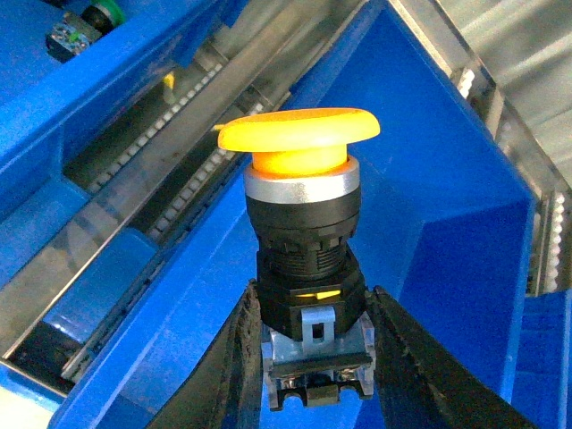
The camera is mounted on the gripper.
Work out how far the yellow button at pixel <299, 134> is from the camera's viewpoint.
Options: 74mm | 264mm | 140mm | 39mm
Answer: 74mm
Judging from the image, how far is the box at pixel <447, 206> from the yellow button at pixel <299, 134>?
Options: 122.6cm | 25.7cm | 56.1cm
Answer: 56.1cm
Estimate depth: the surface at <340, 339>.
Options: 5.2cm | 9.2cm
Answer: 9.2cm
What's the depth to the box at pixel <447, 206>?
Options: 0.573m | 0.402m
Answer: 0.573m
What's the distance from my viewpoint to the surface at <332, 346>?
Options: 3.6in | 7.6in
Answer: 3.6in
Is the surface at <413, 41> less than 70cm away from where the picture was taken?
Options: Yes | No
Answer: Yes
